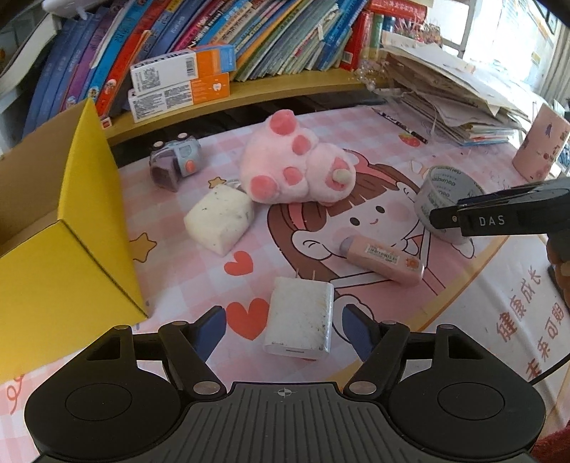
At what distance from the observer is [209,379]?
2.50 inches

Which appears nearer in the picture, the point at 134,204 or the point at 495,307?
the point at 495,307

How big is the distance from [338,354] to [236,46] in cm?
43.9

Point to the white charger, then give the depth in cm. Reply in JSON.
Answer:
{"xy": [299, 319], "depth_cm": 16.8}

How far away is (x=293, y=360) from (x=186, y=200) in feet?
0.630

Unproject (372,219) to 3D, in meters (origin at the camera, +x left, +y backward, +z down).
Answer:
(-0.087, -0.260, -0.026)

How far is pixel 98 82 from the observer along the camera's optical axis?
0.258 meters

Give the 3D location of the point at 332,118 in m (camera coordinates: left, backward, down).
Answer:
(-0.075, -0.391, -0.206)

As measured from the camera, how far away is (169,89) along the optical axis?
0.945ft

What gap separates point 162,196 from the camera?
0.268 metres

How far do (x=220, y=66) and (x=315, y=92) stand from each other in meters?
0.169

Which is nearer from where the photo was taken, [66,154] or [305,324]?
[305,324]

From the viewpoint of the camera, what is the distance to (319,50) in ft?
1.328

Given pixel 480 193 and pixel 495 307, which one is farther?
pixel 480 193

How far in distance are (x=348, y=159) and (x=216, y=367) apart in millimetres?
208

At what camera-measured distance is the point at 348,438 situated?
4.3cm

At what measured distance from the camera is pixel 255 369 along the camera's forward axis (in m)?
0.171

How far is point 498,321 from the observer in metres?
0.192
